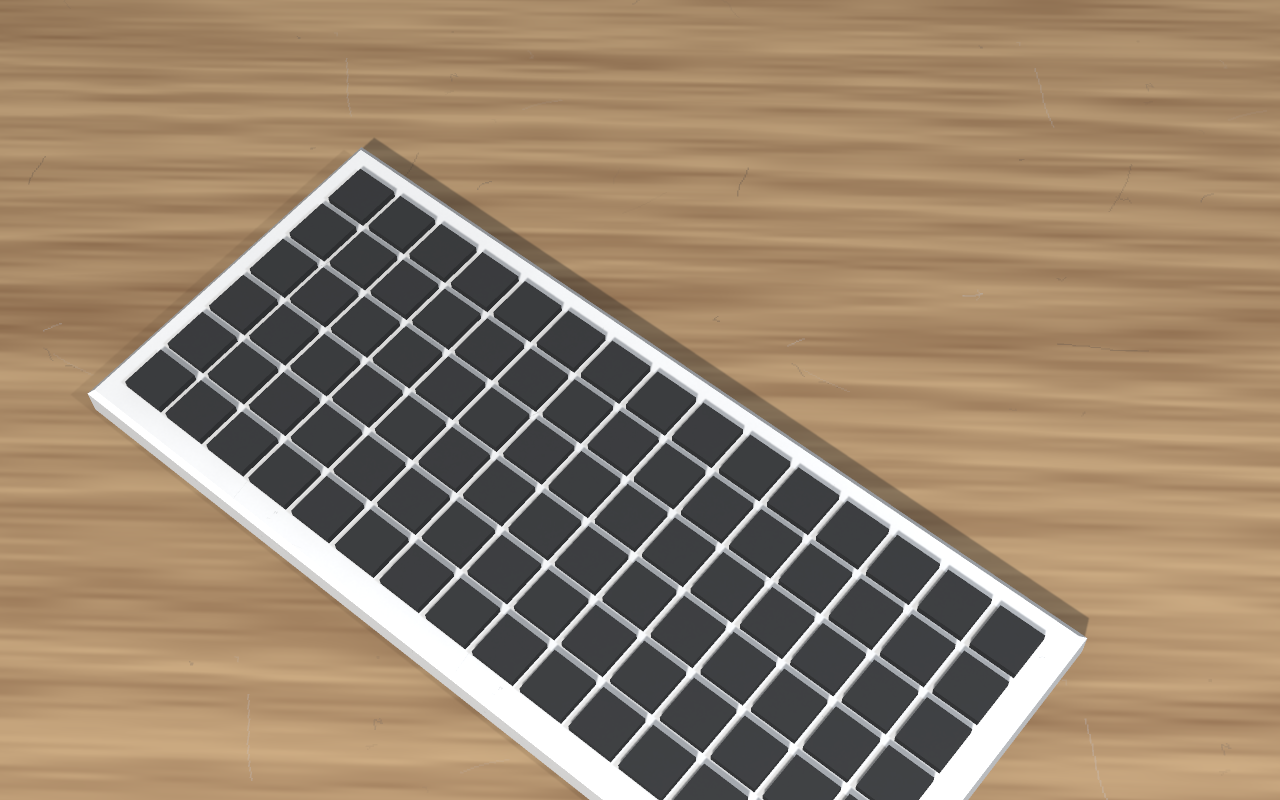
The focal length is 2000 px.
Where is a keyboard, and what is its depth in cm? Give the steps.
Location: (577, 519)
Endpoints: (464, 700), (688, 369)
Apparent size = sqrt((688 - 464)**2 + (700 - 369)**2) = 400 px
Physical size ~ 13.2 cm
Depth = focal length * physical size / apparent size = 2000 * 13.2 / 400 = 66.0 cm
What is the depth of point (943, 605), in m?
0.601
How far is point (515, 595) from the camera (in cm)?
60.9
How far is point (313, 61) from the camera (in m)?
0.741
